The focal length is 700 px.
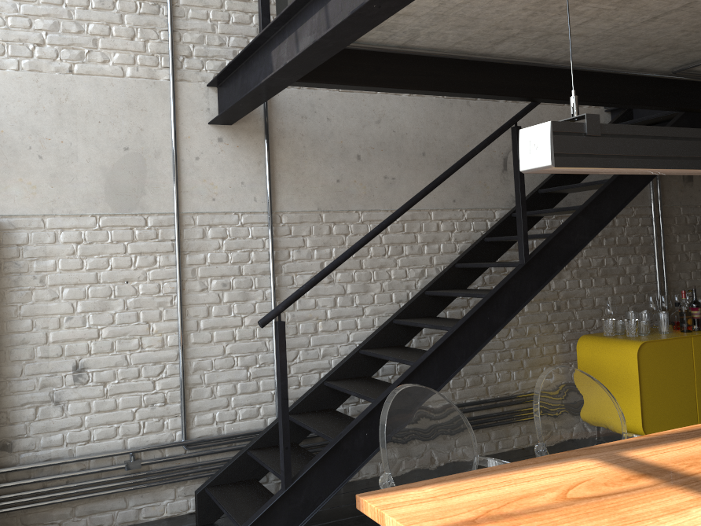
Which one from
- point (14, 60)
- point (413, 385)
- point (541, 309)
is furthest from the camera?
point (541, 309)

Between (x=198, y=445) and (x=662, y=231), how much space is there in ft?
13.2

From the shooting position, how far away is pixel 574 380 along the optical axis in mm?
2843

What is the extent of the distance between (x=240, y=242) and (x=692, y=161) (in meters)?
2.76

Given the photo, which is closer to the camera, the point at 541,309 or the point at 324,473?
the point at 324,473

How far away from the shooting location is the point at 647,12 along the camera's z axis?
10.4 feet

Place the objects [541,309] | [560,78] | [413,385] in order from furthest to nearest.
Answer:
1. [541,309]
2. [560,78]
3. [413,385]

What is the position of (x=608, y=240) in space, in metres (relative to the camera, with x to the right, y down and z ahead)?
(2.03, -0.18, 5.51)

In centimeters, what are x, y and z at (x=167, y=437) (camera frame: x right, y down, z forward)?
(-104, 99, 400)

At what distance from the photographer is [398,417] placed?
8.20 ft

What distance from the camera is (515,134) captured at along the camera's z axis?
156 inches

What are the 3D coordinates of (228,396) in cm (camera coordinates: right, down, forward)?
(-72, 79, 416)

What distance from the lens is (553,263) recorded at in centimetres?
407

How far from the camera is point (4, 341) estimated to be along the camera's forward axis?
363 cm

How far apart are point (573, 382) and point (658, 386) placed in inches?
90.9

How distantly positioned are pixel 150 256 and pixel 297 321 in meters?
0.99

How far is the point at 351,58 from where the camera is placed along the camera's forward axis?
3.39m

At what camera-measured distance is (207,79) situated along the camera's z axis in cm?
412

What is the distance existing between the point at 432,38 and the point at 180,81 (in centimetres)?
157

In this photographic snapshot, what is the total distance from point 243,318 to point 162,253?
62 centimetres

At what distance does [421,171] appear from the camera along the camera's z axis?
187 inches

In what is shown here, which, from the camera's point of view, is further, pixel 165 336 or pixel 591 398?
pixel 165 336

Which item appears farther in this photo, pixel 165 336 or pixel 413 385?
pixel 165 336
